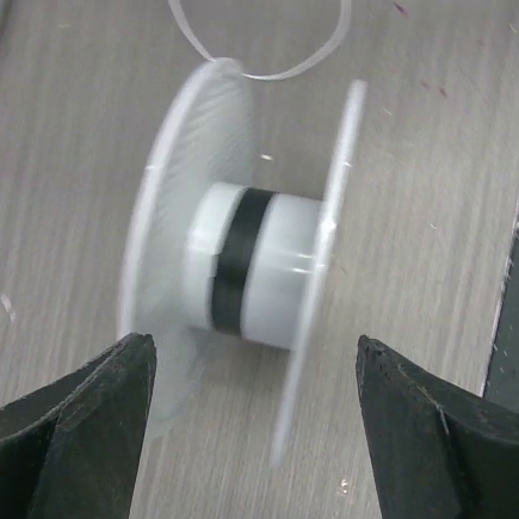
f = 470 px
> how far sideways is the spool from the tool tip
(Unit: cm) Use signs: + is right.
-1.3
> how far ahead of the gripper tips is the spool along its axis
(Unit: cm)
7.1
